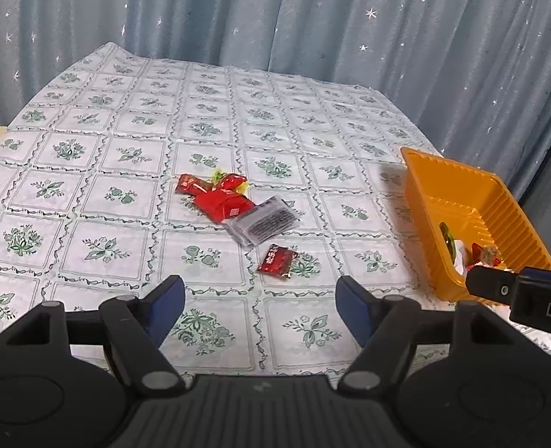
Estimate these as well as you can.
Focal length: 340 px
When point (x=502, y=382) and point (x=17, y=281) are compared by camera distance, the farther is point (x=17, y=281).
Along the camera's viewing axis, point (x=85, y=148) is 0.431 metres out.
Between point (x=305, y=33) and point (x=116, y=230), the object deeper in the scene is point (x=305, y=33).
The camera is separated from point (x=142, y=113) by 0.530 metres.
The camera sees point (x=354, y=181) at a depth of 0.518 metres.
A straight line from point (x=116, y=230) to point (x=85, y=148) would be 0.173 metres long.
